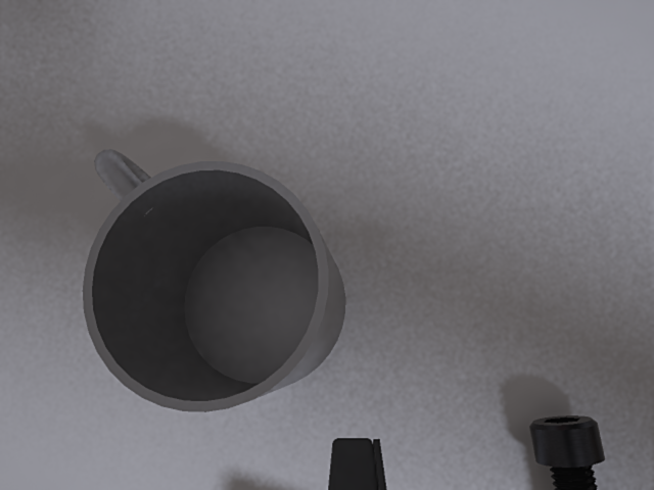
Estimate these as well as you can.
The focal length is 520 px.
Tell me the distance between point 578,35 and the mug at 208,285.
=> 210 mm.
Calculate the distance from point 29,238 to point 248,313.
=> 118 mm.
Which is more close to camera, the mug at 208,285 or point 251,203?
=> Point 251,203.
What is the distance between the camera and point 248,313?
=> 233 mm.
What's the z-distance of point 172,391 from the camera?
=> 161 mm.
